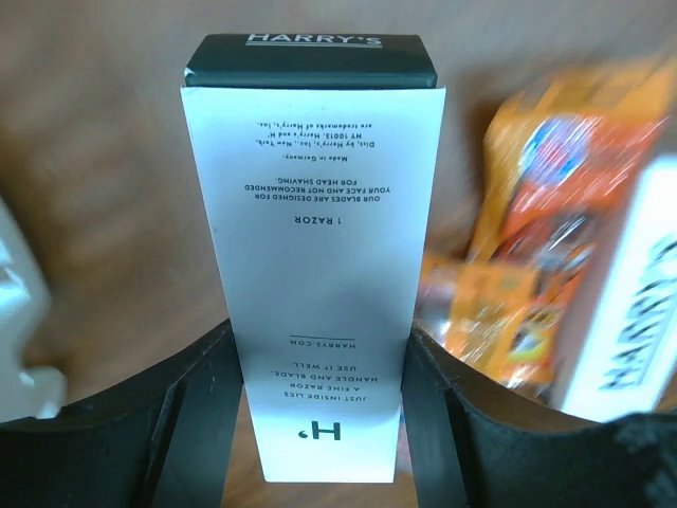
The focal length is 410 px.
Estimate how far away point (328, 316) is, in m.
0.114
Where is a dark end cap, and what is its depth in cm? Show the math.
Pixel: (311, 66)
Endpoints: (189, 61), (431, 61)
Size in pixels = 431 - 189 = 242 px
Actual size ≈ 4.7 cm
Distance from the camera = focal length · actual size / size in pixels = 410 · 4.7 / 242 = 8.0 cm
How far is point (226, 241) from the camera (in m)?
0.101
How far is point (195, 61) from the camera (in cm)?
8.0
